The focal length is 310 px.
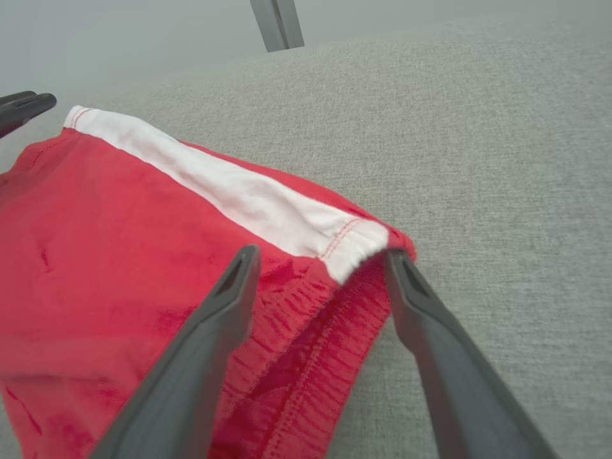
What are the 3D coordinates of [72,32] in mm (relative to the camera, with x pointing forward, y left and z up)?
(631, 483, 407)

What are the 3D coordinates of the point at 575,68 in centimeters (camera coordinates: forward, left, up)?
(19.2, -17.4, 10.4)

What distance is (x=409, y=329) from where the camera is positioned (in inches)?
3.18

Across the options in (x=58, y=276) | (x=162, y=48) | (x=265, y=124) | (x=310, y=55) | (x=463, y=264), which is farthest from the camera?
(x=162, y=48)

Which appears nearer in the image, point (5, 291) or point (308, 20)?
point (5, 291)

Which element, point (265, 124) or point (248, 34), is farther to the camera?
point (248, 34)

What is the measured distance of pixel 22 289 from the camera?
179 mm

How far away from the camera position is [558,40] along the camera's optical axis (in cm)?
21.7

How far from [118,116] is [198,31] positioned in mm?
462

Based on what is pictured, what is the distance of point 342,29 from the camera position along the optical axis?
572mm

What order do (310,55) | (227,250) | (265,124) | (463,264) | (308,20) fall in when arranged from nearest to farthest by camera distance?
1. (463,264)
2. (227,250)
3. (265,124)
4. (310,55)
5. (308,20)

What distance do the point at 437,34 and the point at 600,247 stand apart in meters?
0.22

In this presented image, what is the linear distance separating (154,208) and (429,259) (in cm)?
15.8

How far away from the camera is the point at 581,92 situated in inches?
6.98

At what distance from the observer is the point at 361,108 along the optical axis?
212mm

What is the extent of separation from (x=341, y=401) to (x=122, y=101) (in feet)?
1.19

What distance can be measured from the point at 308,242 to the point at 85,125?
247mm

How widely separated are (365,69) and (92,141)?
0.753 ft

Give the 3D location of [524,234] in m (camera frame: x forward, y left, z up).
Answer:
(0.134, -0.095, -0.002)

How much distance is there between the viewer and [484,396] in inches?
2.34

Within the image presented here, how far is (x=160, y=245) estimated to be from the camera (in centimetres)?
17.5

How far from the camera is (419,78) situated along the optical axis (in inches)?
8.67

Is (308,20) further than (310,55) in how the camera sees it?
Yes
